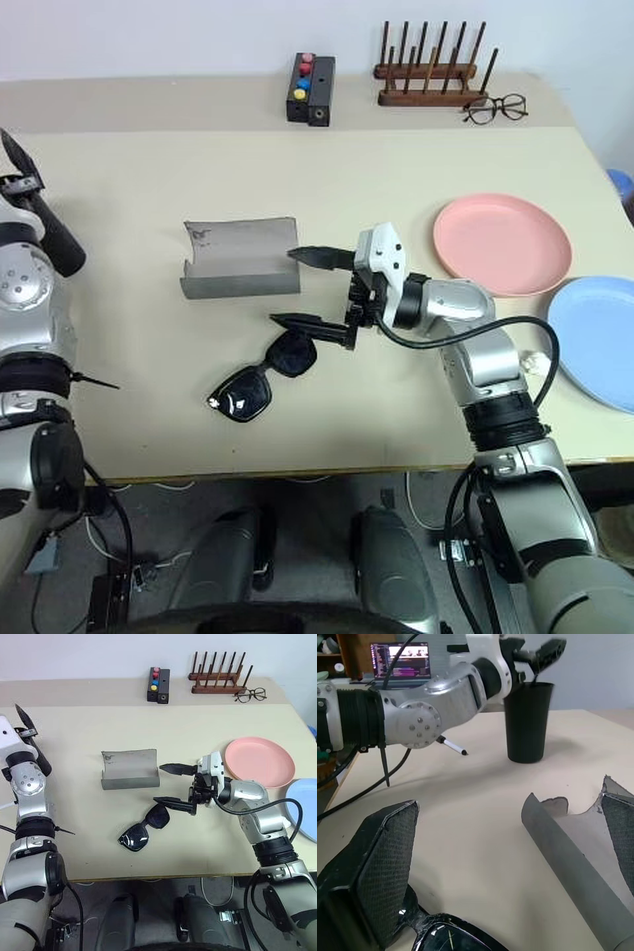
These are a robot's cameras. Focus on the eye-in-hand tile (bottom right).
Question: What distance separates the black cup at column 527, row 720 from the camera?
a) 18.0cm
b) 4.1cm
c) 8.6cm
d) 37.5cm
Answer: d)

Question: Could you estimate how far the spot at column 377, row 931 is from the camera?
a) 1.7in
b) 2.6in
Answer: b)

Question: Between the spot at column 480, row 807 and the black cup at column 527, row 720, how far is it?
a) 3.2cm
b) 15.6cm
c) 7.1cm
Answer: b)

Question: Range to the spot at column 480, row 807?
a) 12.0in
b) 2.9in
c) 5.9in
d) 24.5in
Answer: a)

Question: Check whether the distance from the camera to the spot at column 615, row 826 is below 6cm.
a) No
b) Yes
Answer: a)

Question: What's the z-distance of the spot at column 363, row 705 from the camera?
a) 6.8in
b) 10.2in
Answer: b)

